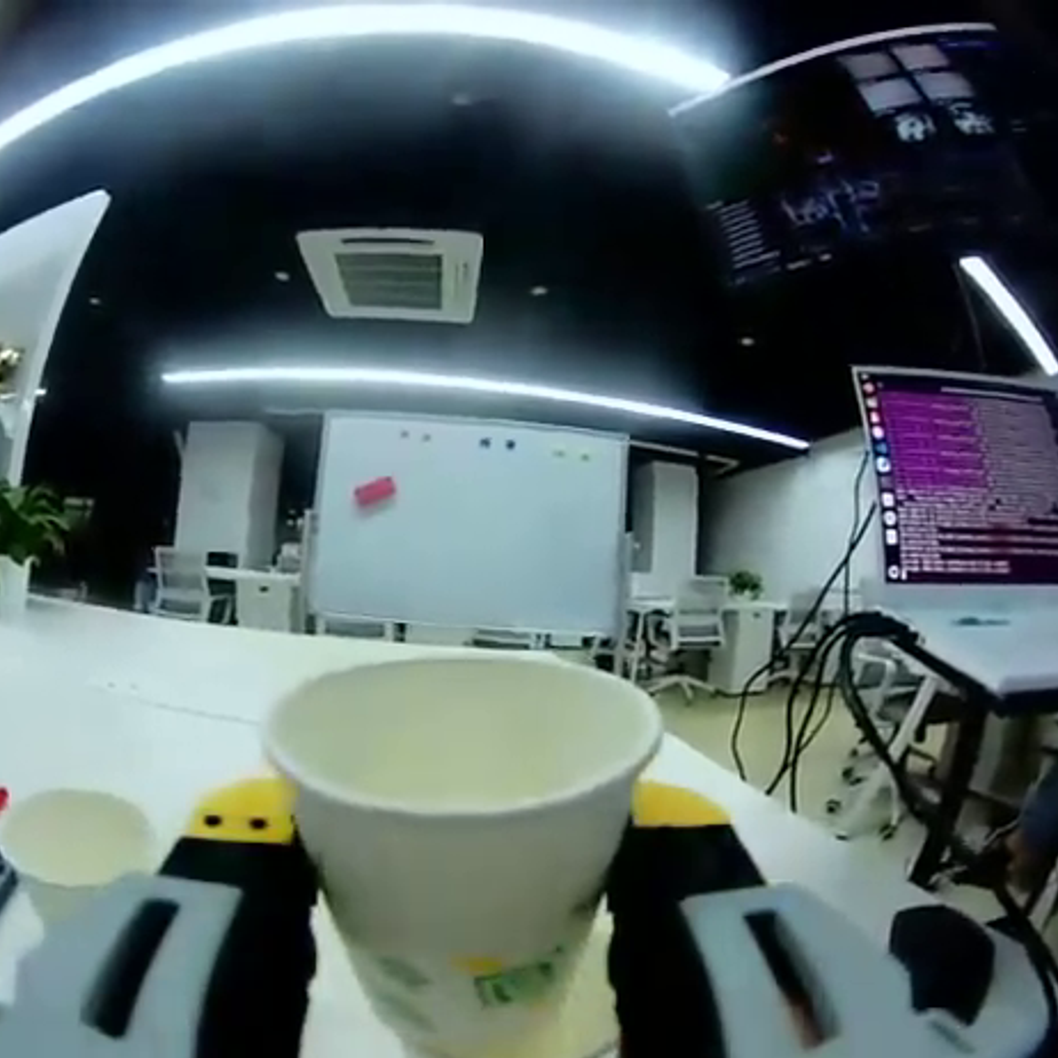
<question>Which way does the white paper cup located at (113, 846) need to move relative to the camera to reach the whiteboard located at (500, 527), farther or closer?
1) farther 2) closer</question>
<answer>1</answer>
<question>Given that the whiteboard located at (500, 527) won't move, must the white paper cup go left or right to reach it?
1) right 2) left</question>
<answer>1</answer>
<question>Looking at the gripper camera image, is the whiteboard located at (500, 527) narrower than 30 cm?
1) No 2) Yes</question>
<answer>1</answer>
